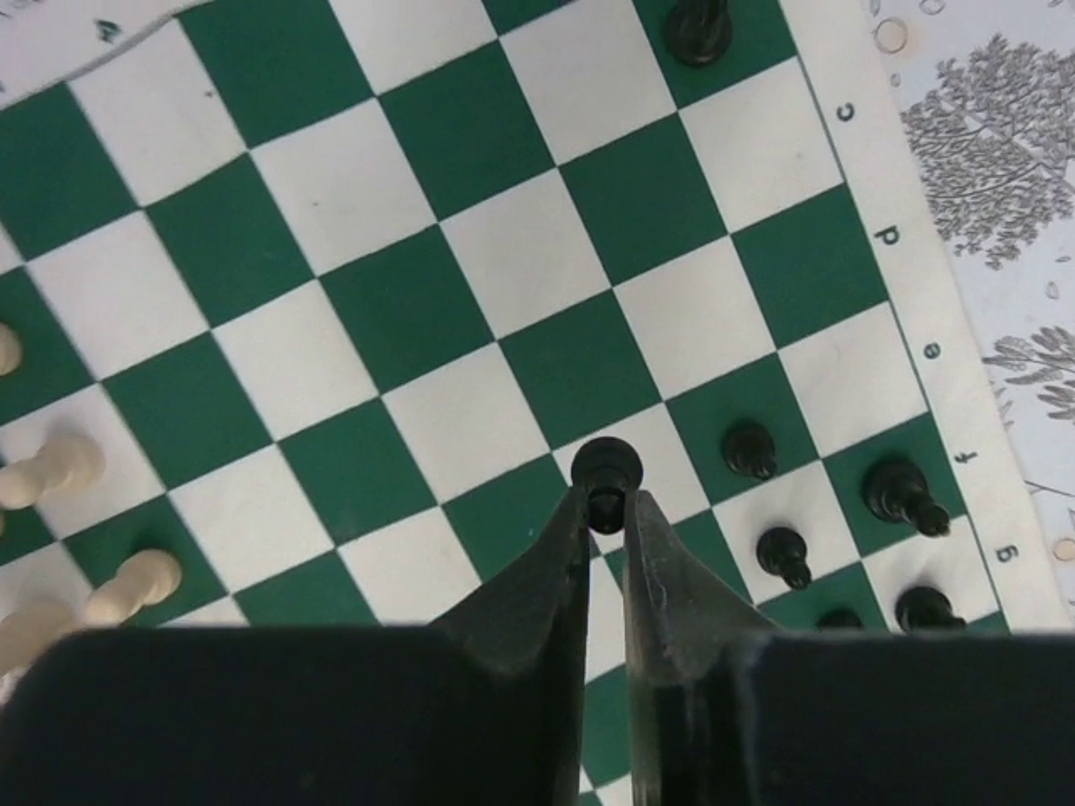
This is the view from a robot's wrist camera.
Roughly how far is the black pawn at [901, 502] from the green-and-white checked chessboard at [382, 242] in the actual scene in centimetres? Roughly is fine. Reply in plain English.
The segment joining the black pawn at [901, 502] and the green-and-white checked chessboard at [382, 242] has a length of 17 cm.
